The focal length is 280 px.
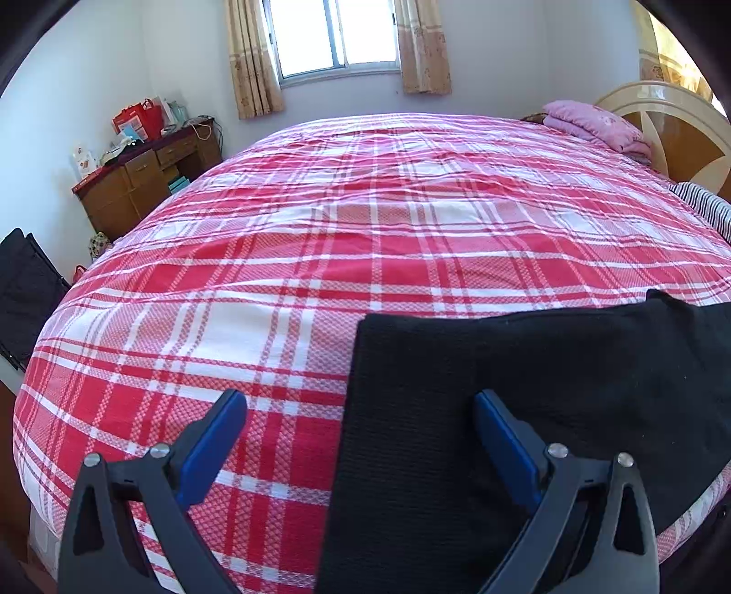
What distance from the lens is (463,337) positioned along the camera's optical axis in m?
0.123

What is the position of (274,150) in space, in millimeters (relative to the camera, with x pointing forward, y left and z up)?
(537, 187, 365)

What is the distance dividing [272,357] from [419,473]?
9.3cm

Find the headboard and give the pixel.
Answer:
[676, 119]

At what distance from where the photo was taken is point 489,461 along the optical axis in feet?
0.297

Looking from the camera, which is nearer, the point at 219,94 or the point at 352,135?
the point at 352,135

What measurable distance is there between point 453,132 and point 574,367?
729 mm

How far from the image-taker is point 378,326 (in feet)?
0.416

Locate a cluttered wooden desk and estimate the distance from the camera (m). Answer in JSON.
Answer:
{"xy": [146, 178], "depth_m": 1.158}

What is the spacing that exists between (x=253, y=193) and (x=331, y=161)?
0.531ft

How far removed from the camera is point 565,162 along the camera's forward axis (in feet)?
1.368

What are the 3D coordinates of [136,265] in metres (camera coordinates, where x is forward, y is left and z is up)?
(0.221, 0.228, 0.048)

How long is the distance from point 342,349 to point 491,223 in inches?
7.45

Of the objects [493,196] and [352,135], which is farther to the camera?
[352,135]

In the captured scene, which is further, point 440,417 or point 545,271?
point 545,271

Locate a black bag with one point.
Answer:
(23,283)

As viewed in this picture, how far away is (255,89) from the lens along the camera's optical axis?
1.505 meters

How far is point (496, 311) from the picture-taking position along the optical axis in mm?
160

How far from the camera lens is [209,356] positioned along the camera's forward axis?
14.2 cm

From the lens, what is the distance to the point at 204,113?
5.483 feet

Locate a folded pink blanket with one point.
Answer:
[594, 124]
